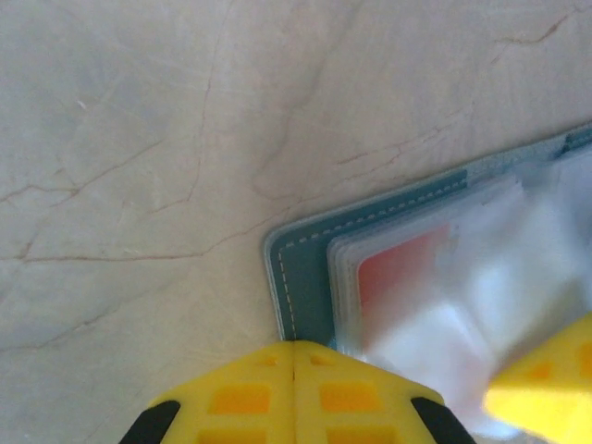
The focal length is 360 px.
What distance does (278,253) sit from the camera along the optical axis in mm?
82

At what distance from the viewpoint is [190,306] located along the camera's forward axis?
0.254ft

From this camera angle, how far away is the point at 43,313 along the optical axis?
65 mm

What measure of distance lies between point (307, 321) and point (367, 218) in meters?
0.029

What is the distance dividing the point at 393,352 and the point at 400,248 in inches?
1.11

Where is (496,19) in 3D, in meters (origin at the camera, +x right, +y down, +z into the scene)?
(0.052, -0.051, 0.090)

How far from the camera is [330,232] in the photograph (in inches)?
3.31

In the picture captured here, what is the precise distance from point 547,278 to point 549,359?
0.084 ft

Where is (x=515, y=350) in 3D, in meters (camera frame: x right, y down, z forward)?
(0.072, 0.040, 0.114)

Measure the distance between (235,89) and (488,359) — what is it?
0.105 m

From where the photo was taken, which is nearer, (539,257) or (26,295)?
(26,295)

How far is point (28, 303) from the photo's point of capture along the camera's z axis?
6.3 centimetres

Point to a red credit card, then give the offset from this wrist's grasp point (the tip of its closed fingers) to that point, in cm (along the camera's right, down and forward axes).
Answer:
(402, 266), offset (2.7, -2.4, -0.4)

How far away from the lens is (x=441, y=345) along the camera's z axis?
0.100m

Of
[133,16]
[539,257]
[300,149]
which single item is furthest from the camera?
[539,257]

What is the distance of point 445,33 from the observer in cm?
8.5

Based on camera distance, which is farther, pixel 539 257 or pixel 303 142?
pixel 539 257

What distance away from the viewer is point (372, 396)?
0.068 metres
